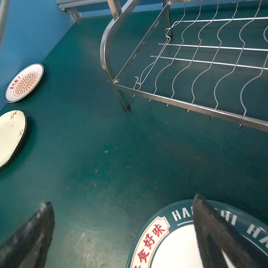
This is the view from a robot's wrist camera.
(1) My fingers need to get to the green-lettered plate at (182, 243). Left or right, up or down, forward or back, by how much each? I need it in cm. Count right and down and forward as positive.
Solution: (8.3, 13.1, 5.0)
